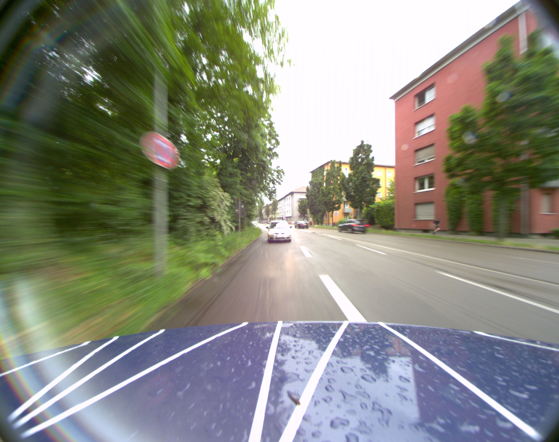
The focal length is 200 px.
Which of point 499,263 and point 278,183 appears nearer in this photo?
point 499,263

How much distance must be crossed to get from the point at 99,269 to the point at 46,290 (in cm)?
104

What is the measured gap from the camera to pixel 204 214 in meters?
10.8

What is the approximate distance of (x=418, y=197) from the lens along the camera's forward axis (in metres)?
19.6

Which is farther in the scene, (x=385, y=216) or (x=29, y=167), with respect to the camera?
(x=385, y=216)

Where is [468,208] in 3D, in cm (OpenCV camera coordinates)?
(1467, -117, 1534)

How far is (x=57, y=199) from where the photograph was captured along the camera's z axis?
10.3 ft

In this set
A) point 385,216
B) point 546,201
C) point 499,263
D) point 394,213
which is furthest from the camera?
point 385,216

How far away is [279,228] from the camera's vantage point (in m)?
16.5

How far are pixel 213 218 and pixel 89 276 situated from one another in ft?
26.2

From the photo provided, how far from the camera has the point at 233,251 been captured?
8699 mm

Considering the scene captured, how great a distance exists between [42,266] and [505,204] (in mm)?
17707

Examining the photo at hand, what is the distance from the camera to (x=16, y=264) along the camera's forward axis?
2523 mm

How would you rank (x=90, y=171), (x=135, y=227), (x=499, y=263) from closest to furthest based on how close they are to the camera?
(x=90, y=171), (x=135, y=227), (x=499, y=263)

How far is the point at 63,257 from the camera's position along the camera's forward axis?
363 cm

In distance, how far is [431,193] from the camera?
18.3 m

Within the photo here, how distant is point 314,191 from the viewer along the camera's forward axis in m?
43.6

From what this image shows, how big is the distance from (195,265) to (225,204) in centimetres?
709

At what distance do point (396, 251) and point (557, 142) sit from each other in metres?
8.28

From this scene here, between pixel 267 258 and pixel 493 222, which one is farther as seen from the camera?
pixel 493 222

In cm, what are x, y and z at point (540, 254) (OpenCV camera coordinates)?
(1152, 137, 871)

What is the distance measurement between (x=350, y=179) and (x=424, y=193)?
8.99m

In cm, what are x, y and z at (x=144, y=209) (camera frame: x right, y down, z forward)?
(-439, -43, 631)
